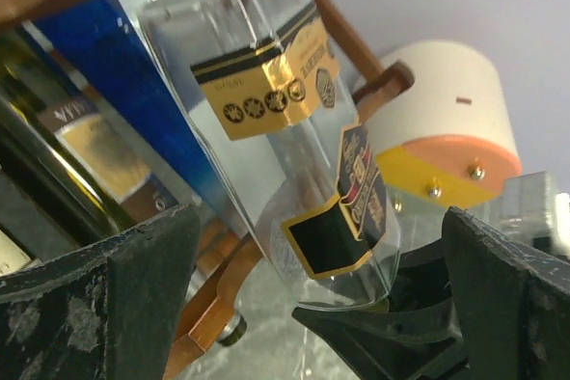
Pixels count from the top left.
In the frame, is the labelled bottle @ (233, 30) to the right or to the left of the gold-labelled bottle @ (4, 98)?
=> right
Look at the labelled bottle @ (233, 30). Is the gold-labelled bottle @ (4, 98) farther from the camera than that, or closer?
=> farther
